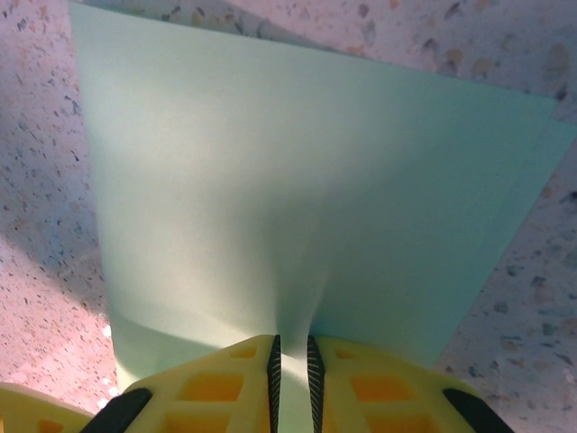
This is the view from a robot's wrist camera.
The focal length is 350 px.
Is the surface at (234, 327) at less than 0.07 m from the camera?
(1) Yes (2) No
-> (2)
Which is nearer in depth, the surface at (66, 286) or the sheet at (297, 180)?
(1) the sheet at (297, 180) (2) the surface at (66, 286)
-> (1)
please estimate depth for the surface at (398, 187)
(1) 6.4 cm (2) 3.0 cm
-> (1)
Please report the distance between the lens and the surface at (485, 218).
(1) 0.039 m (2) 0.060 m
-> (2)
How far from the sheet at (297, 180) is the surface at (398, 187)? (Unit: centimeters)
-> 2.0 cm
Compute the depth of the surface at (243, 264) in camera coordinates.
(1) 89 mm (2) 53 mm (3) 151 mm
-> (1)
